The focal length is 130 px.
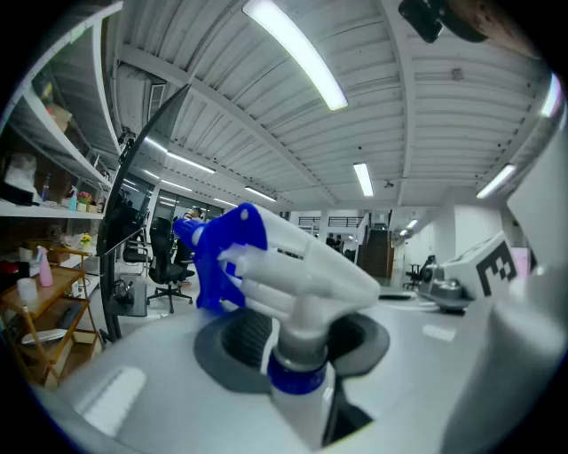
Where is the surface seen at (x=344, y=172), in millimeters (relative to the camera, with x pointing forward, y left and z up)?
(2262, -1100, 1006)

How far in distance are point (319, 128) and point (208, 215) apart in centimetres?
406.9

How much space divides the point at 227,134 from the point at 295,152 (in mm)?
1150

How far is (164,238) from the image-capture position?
125.0cm

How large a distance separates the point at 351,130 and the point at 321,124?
1.295ft

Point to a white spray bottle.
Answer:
[293, 275]

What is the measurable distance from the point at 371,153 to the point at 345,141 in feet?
1.548

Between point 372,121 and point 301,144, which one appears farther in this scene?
point 301,144

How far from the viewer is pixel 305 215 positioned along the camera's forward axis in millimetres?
4102

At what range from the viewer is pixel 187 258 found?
2.090m

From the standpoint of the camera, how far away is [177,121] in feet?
4.968

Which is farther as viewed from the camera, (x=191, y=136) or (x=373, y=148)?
(x=191, y=136)

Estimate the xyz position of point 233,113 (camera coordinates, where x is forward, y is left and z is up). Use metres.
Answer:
(1.322, 0.647, 1.432)

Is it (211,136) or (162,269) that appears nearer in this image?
(162,269)

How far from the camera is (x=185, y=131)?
1751mm

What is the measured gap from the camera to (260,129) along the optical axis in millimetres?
1618

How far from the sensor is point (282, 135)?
1.734 metres

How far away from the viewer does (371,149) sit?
1.585 m
